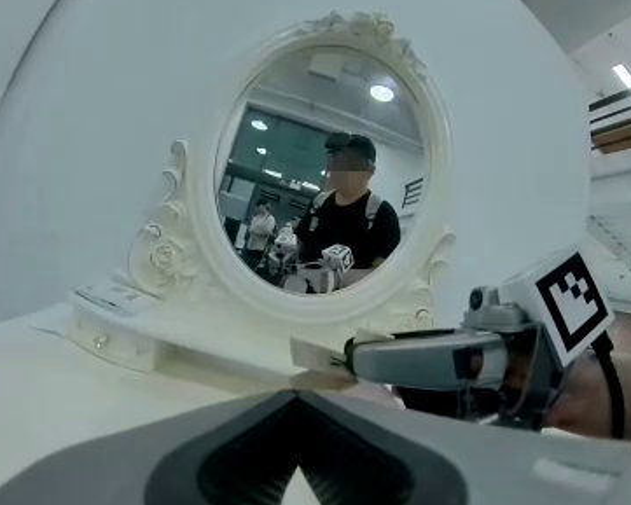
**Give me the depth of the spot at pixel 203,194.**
around 46.8 centimetres

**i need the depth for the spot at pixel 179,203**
around 46.7 centimetres

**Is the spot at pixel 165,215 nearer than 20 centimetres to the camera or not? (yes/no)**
no

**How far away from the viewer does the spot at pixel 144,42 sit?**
around 49.9 centimetres

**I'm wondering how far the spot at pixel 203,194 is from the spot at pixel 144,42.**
around 50.4 centimetres

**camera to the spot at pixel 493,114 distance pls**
around 72.7 centimetres

